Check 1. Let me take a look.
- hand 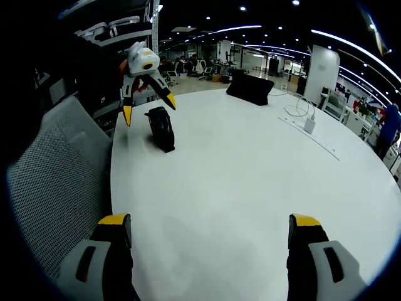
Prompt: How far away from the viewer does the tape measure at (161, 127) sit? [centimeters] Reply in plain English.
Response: 27.4 cm.

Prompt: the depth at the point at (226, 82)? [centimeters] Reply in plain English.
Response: The camera is 407.6 cm from the point at (226, 82).

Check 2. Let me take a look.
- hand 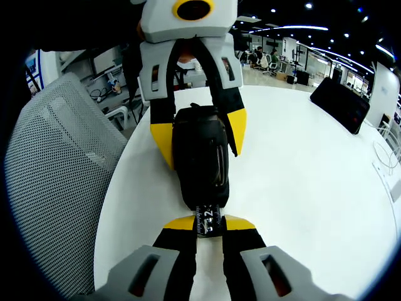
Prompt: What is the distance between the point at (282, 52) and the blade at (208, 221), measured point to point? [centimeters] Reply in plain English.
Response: Looks like 539.8 cm.

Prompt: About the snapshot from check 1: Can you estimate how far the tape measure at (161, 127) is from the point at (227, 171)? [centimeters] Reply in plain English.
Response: approx 16.5 cm

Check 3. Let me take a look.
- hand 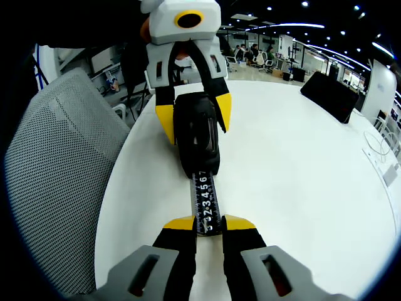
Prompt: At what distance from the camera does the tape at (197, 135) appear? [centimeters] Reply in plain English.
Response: 12.7 cm.

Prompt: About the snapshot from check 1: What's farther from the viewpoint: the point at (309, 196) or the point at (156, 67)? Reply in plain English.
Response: The point at (156, 67), it's more distant.

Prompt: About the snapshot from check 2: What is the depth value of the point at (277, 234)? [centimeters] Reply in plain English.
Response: Estimated at 10.1 cm.

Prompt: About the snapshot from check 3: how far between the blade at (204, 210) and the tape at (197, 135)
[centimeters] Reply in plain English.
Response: Looks like 7.5 cm.

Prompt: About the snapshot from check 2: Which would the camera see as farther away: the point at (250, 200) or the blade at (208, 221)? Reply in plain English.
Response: The farther one is the point at (250, 200).

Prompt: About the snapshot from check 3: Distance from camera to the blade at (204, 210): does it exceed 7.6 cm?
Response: yes

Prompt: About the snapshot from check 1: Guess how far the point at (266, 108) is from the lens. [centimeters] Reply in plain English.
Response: I'd say 52.0 cm.

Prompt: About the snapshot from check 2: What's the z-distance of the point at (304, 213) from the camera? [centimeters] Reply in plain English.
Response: It's 11.1 cm away.

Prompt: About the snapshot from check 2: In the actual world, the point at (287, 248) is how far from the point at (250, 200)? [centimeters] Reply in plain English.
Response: Best guess: 7.0 cm.

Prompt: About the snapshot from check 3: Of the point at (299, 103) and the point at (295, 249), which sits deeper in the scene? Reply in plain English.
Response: The point at (299, 103) is further.

